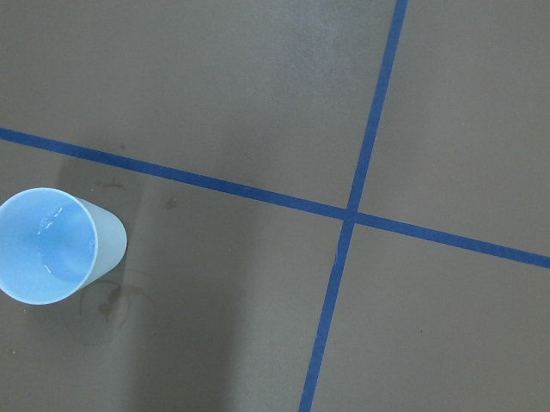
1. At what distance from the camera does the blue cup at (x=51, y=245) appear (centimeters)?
32.3 cm
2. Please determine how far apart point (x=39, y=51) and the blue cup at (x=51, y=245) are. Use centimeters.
17.3 cm
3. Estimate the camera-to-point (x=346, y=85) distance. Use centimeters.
34.7 cm
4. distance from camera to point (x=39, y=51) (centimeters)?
34.8 cm
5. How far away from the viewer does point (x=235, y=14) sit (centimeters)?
34.9 cm
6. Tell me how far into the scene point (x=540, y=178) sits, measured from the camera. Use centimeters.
34.5 cm
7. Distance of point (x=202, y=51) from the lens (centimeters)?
34.8 cm
